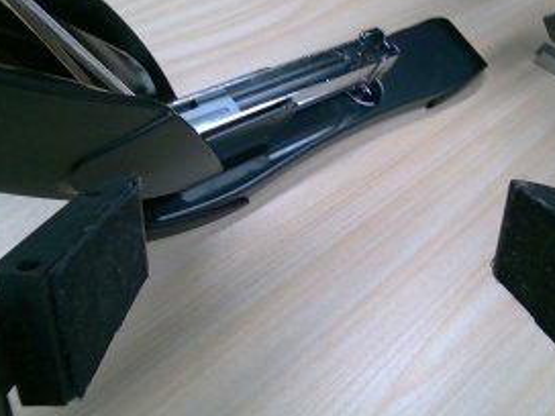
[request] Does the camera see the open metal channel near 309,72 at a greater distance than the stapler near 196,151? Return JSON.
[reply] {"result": true}
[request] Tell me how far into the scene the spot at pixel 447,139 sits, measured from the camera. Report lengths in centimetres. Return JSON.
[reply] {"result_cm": 25.5}
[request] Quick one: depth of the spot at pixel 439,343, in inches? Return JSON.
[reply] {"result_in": 7.9}
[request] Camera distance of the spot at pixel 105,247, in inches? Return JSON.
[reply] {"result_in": 3.3}
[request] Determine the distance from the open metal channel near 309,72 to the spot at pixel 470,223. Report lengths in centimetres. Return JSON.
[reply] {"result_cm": 12.0}
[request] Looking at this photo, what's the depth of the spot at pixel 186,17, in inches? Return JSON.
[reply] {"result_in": 9.6}
